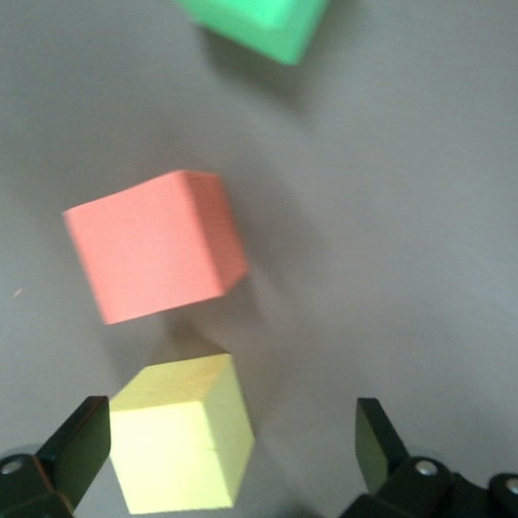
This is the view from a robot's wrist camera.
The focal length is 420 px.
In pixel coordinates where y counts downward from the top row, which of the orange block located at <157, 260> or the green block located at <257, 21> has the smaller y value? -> The green block.
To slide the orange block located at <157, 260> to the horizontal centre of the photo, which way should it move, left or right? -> Right.
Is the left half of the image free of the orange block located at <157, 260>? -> No.
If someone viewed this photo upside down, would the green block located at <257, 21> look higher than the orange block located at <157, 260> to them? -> No.
